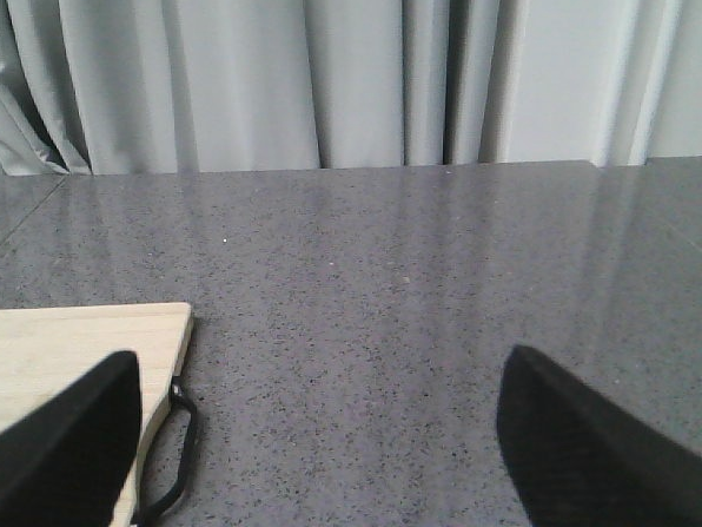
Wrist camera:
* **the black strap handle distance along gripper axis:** 150 mm.
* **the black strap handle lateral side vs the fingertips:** Left.
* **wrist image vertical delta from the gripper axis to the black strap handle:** Down: 161 mm.
